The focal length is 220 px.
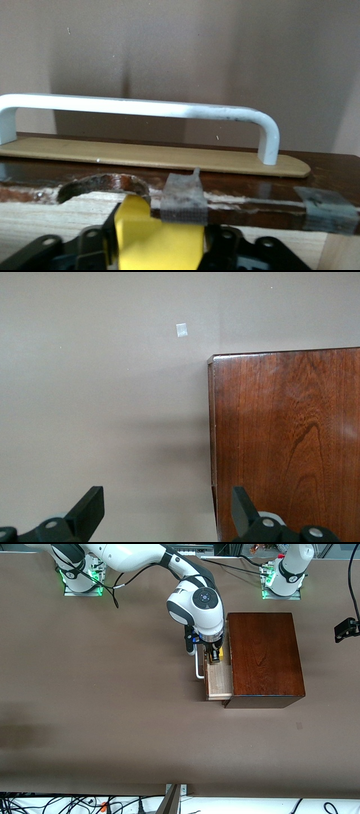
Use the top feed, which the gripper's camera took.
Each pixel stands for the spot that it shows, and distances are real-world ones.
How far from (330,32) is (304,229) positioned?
0.234 m

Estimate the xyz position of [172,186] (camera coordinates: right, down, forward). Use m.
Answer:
(-0.004, 0.024, 0.103)

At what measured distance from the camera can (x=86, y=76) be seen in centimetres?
26.2

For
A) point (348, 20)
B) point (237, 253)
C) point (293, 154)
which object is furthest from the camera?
point (348, 20)

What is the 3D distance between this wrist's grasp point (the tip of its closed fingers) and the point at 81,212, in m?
0.074

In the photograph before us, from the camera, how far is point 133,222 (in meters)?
0.120

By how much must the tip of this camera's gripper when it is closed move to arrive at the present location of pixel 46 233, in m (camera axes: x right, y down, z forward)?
(-0.108, 0.026, 0.024)

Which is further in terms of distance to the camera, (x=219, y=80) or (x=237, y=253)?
(x=219, y=80)

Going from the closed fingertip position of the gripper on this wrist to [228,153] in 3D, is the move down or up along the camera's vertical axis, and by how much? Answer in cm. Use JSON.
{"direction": "up", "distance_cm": 4.9}

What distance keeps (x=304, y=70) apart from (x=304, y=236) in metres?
0.177

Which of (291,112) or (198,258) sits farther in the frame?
(291,112)

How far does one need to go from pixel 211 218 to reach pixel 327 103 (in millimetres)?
241

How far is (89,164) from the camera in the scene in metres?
0.120

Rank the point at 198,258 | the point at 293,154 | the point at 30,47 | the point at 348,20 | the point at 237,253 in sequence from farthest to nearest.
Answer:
1. the point at 30,47
2. the point at 348,20
3. the point at 293,154
4. the point at 198,258
5. the point at 237,253

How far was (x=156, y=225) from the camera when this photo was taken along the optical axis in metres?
0.120

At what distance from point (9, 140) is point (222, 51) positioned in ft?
0.699

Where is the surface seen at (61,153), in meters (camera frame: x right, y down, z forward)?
(-0.069, 0.010, 0.124)

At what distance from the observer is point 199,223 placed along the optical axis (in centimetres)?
9.3

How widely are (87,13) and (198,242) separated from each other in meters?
0.256

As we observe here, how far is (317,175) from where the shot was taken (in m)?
0.121

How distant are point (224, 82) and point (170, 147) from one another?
0.144 meters

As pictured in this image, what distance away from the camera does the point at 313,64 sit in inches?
9.59

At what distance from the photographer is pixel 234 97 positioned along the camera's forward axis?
0.260m

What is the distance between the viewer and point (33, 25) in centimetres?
24.7

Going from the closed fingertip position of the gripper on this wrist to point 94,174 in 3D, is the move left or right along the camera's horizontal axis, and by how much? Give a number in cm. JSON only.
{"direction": "left", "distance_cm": 3.4}

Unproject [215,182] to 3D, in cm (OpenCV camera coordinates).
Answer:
(1.7, 2.3, 10.8)

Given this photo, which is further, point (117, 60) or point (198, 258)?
point (117, 60)
